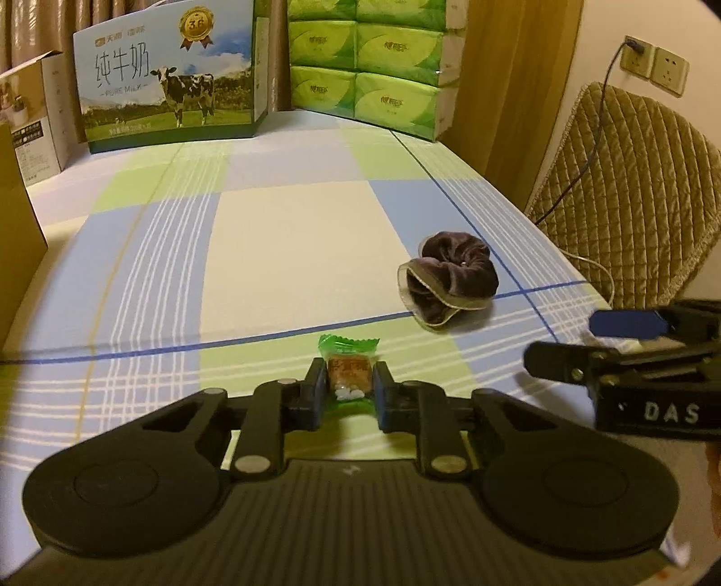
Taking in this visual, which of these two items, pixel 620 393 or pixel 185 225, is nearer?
pixel 620 393

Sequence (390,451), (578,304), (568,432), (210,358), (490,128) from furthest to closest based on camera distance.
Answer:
(490,128) > (578,304) > (210,358) > (390,451) > (568,432)

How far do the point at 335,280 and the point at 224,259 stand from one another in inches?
3.22

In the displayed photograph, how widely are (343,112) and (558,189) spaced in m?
0.52

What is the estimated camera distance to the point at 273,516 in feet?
0.15

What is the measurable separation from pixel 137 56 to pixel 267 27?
190mm

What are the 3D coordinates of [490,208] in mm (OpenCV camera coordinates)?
(142, -79, 318)

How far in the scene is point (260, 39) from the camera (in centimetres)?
34.2

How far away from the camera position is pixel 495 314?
211mm

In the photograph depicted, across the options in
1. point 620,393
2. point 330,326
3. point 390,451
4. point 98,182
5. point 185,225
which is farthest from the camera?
point 98,182

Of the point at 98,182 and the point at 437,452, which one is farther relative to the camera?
the point at 98,182

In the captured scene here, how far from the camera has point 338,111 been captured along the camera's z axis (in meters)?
0.48

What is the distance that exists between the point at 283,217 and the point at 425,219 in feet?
0.40

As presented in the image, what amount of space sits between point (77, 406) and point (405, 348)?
0.19 meters

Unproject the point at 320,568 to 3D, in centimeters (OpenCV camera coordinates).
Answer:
(-0.5, 4.1, 3.6)

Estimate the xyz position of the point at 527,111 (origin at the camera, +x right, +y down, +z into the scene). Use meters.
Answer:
(0.415, -0.413, 0.639)

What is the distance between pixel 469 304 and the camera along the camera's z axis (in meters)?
0.18

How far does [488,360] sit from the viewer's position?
7.23 inches

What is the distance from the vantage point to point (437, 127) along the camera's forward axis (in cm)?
42.9

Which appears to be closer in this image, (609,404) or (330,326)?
(609,404)

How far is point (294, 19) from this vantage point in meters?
0.41

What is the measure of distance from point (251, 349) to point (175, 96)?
14.58 inches

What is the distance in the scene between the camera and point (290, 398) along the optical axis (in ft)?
0.34
